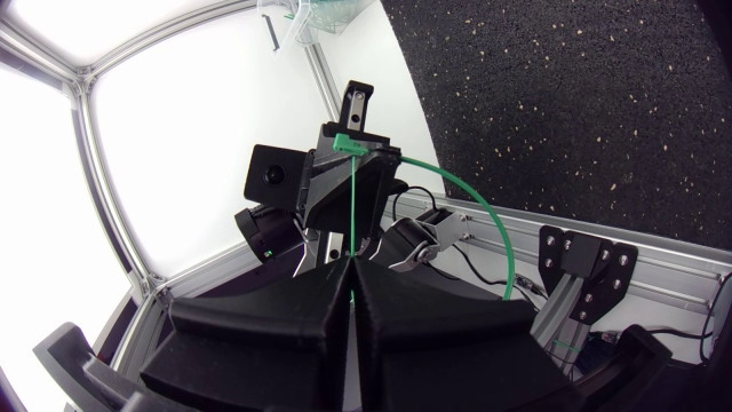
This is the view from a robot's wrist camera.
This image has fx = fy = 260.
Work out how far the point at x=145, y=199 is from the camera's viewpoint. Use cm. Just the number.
57.0
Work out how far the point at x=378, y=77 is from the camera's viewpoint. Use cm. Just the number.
54.6
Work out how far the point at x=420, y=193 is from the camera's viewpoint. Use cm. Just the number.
58.2
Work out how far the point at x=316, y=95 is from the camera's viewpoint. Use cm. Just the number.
75.7
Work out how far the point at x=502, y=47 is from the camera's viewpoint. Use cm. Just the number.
25.8
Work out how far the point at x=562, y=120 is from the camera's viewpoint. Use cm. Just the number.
23.2
